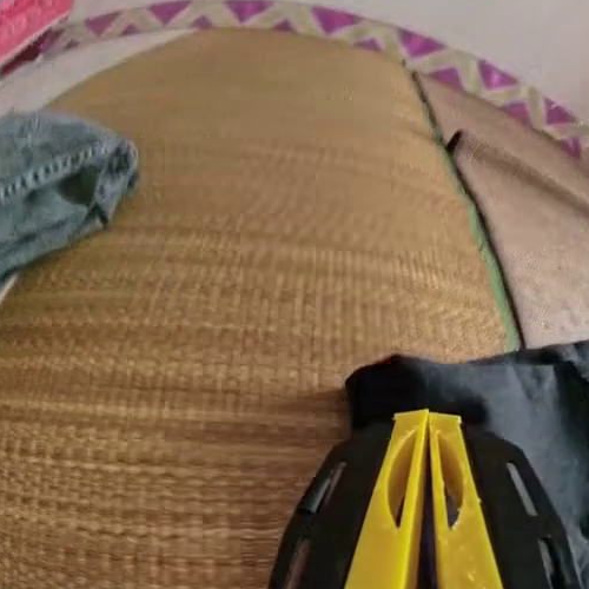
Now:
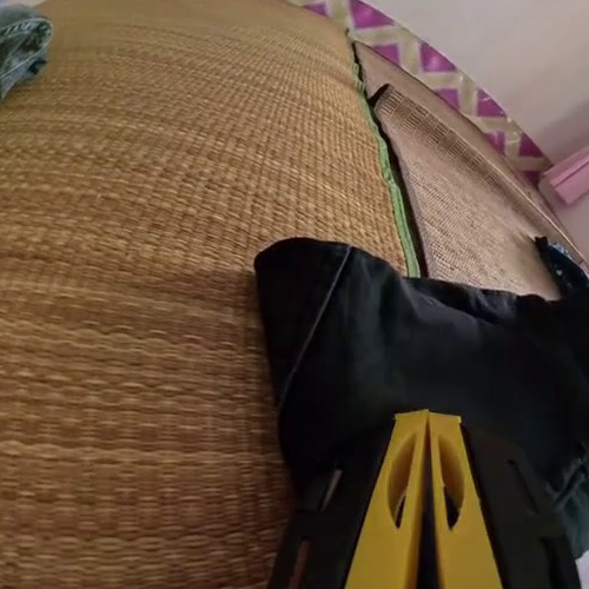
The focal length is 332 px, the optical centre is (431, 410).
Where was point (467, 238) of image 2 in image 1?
[557, 286]
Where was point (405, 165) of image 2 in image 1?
[493, 221]
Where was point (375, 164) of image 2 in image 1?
[468, 234]
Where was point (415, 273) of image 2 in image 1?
[513, 347]
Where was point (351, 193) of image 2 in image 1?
[454, 278]
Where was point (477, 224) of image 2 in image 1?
[565, 264]
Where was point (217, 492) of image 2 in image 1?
hidden
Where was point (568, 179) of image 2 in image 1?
out of view
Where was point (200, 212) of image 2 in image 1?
[344, 334]
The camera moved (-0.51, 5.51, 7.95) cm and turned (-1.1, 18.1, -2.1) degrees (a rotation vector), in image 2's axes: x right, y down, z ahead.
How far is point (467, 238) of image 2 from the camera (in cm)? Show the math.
Match in image 1: (557, 286)
Lens distortion: too large to triangulate
Depth by eye ≈ 48.9 cm
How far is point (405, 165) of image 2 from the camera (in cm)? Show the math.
Match in image 1: (493, 221)
Lens distortion: too large to triangulate
Depth by eye ≈ 44.0 cm
